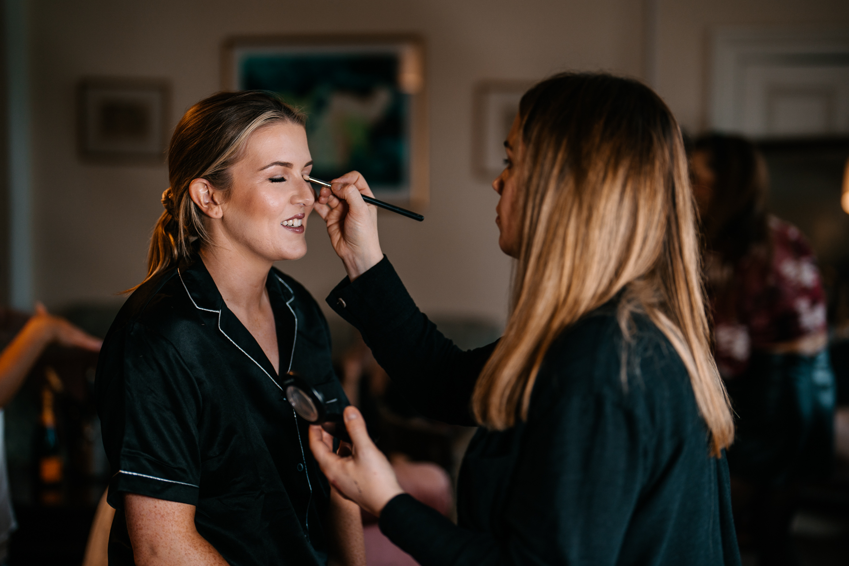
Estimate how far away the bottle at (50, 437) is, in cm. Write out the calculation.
Opposite edges: (50, 386), (50, 485)
Real span ≈ 36.7 cm
Apparent span = 485 - 386 = 99 px
Focal length ≈ 640 px
Distance = focal length · real span / apparent span = 640 · 36.7 / 99 = 237.3 cm
